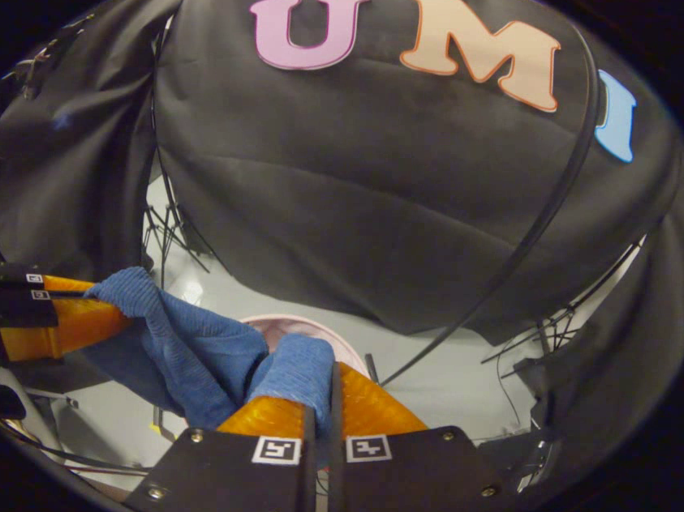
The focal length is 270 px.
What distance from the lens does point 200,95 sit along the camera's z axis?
47.3 cm

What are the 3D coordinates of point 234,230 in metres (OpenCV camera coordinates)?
(-0.342, -0.095, 0.775)

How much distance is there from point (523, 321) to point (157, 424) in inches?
61.31

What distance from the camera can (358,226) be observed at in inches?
25.53

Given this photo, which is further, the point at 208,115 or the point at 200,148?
the point at 200,148

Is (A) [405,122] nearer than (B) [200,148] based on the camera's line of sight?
Yes

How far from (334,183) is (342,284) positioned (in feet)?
1.33

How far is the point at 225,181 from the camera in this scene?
0.64 metres

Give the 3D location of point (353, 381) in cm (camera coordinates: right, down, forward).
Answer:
(0.7, 7.2, 11.6)

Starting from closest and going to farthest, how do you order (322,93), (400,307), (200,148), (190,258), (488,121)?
(488,121)
(322,93)
(200,148)
(400,307)
(190,258)

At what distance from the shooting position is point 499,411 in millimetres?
928

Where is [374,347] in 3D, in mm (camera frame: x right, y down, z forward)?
(137, 422, 984)

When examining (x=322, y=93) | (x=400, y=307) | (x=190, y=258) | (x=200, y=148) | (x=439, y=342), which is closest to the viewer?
(x=322, y=93)

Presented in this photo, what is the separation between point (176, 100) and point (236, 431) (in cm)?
82.4

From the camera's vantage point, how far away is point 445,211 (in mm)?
552

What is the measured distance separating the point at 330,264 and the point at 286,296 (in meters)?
0.32

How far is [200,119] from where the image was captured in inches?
20.41

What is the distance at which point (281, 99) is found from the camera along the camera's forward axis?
46.4 cm

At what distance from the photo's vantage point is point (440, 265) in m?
0.67

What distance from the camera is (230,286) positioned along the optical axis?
1.02m

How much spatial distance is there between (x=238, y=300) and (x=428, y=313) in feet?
2.44

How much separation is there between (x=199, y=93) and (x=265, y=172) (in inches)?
13.17

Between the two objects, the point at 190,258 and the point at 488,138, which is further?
the point at 190,258
